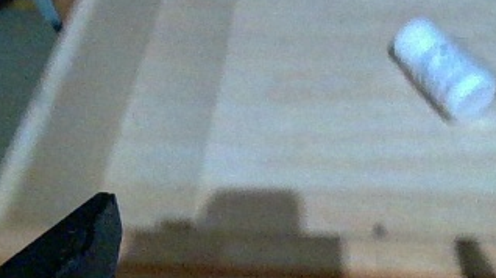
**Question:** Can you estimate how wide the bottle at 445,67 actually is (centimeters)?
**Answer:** Something like 3.4 cm.

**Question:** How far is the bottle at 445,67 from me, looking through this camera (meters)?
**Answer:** 0.335 m or so.

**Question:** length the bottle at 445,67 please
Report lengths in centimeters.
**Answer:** 6.8 cm, roughly.

